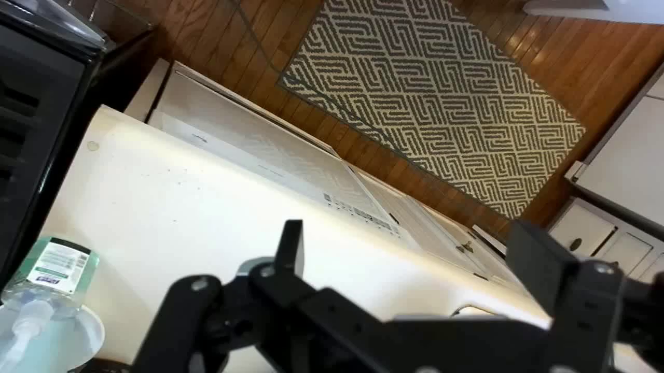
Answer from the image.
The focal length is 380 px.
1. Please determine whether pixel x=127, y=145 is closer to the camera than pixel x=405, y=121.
yep
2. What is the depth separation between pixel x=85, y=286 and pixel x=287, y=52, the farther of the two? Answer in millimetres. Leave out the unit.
812
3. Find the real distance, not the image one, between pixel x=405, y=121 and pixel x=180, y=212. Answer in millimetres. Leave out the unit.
1171
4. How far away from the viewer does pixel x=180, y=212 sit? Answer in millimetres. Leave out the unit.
548
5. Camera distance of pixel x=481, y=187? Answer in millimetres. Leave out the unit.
1809
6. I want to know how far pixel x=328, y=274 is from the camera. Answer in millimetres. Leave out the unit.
659
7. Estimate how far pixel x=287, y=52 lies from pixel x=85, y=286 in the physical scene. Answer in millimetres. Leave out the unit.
1022
